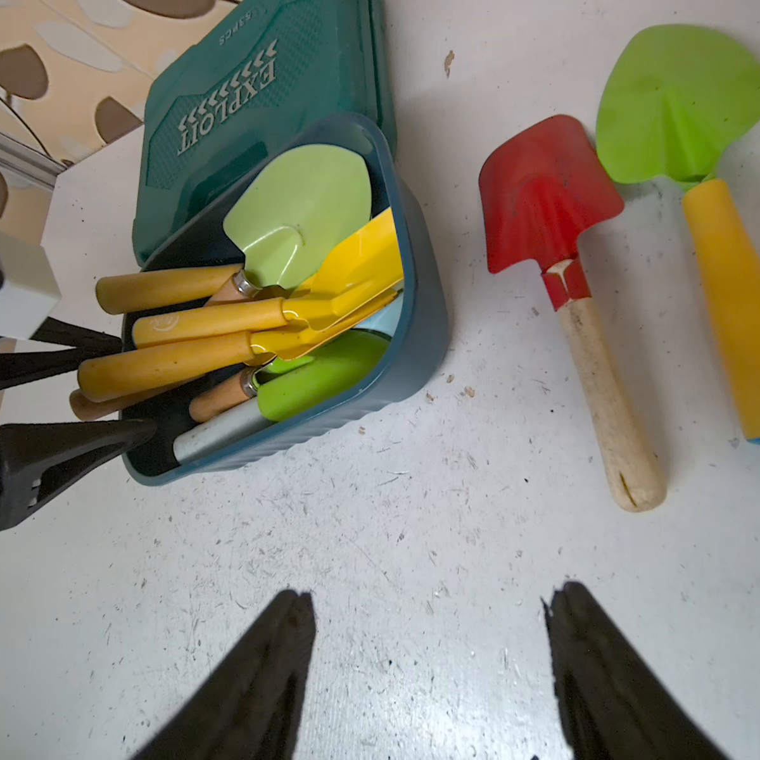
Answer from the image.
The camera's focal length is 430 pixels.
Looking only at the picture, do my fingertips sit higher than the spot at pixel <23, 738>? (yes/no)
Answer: yes
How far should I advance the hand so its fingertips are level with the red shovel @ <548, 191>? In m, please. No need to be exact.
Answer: about 0.17m
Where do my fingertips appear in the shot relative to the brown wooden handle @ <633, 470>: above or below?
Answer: below
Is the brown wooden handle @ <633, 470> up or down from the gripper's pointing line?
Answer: down
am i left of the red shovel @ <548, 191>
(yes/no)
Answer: yes
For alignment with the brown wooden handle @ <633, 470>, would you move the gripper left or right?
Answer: right
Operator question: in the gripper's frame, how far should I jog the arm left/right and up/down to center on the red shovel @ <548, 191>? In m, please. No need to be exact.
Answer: right by 0.06m, then up by 0.07m
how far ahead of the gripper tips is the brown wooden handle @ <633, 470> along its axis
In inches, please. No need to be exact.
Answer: about 3in
